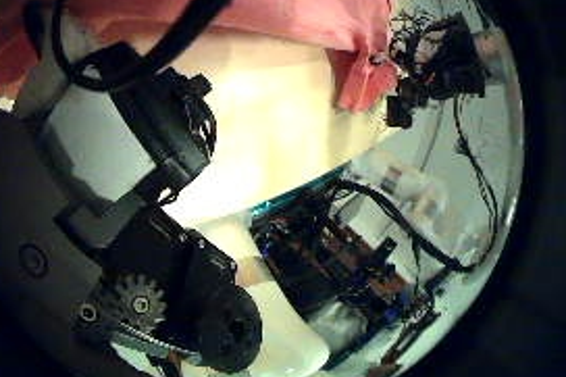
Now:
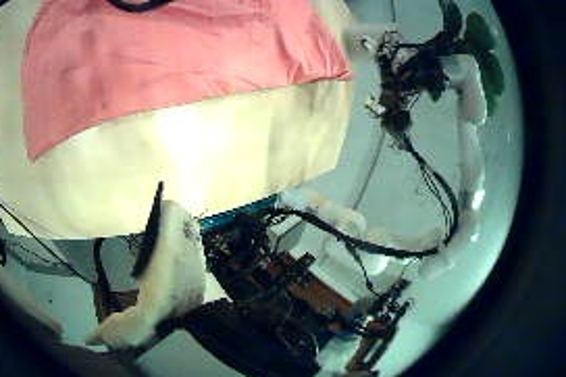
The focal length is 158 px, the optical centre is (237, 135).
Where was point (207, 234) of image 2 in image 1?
[265, 218]
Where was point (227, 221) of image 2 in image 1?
[290, 200]
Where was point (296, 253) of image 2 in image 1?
[355, 225]
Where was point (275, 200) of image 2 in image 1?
[340, 172]
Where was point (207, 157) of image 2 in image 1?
[258, 119]
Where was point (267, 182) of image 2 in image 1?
[339, 148]
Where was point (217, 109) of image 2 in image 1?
[263, 42]
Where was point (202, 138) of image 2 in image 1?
[248, 90]
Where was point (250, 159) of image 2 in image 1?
[319, 117]
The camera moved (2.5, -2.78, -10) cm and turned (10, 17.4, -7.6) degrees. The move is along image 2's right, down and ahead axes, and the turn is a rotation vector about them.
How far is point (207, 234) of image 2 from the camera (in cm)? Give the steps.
Same point in image 1: (265, 218)
Lens distortion: too large to triangulate
Depth by eye ≈ 43.7 cm
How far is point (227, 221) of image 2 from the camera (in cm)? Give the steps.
Same point in image 1: (290, 200)
Lens distortion: too large to triangulate
Depth by eye ≈ 46.8 cm
